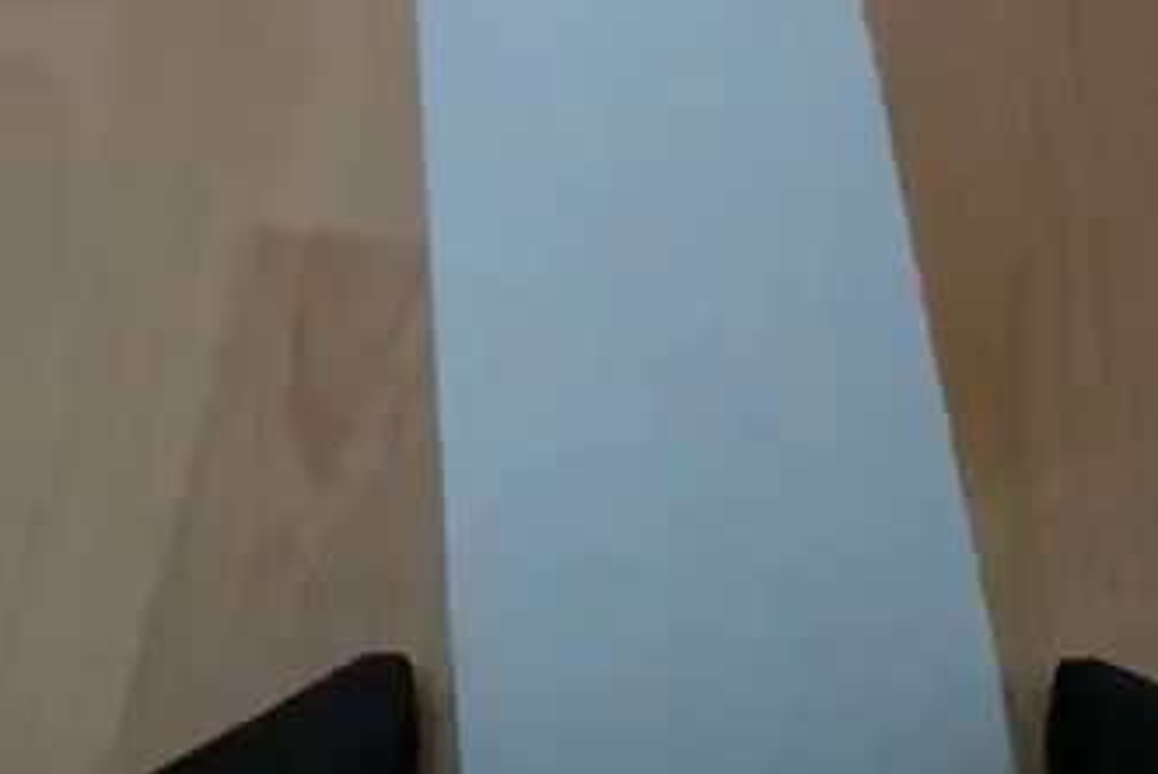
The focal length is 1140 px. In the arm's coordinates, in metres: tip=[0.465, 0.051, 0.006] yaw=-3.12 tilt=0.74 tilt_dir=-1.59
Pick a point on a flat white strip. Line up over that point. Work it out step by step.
Flat white strip: pixel (701, 478)
Going straight down, the gripper lands at: (734, 709)
Gap right in the picture: about -0.003 m
Gap up in the picture: about 0.024 m
Picture right, in the arm's axes = (cos(yaw), sin(yaw)) = (cos(-3.12), sin(-3.12)) = (-1.000, -0.022)
Picture up, in the arm's axes = (-sin(yaw), cos(yaw)) = (0.022, -1.000)
Move = gap right * picture right + gap up * picture up = -0.003 * (-1.000, -0.022) + 0.024 * (0.022, -1.000) = (0.004, -0.024) m
New position = tip + move = (0.465, 0.051) + (0.004, -0.024) = (0.469, 0.027) m
Distance to move = sqrt(0.004^2 + (-0.024)^2) = 0.024 m
Lined up before the move (within 0.02 m)? 0.024 >= 0.02, so no
